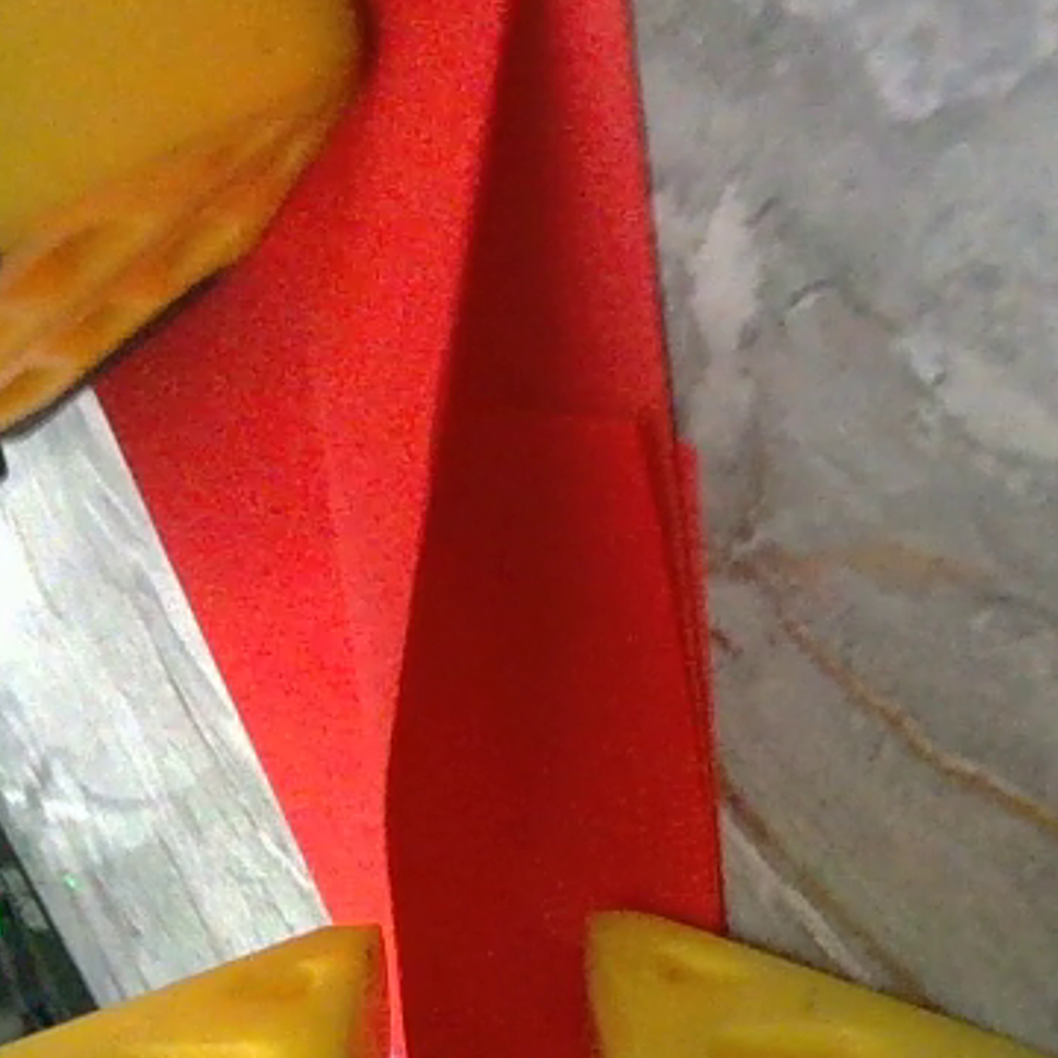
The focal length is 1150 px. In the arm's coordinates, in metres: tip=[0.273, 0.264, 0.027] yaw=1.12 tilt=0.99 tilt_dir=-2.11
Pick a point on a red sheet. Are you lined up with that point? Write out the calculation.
Red sheet: at (418, 480)
Where the gripper would land if it went straight down: (529, 954)
Gap right in the image ≈ -0.021 m
Gap up in the image ≈ 0.036 m
Image right, in the arm's axes = (cos(yaw), sin(yaw)) = (cos(1.12), sin(1.12)) = (0.436, 0.900)
Image up, in the arm's axes = (-sin(yaw), cos(yaw)) = (-0.900, 0.436)
Move = gap right * image right + gap up * image up = -0.021 * (0.436, 0.900) + 0.036 * (-0.900, 0.436) = (-0.042, -0.003) m
New position = tip + move = (0.273, 0.264) + (-0.042, -0.003) = (0.231, 0.261) m
Length of the move = sqrt((-0.042)^2 + (-0.003)^2) = 0.042 m
Lined up (within 0.02 m)? 0.042 >= 0.02, so no
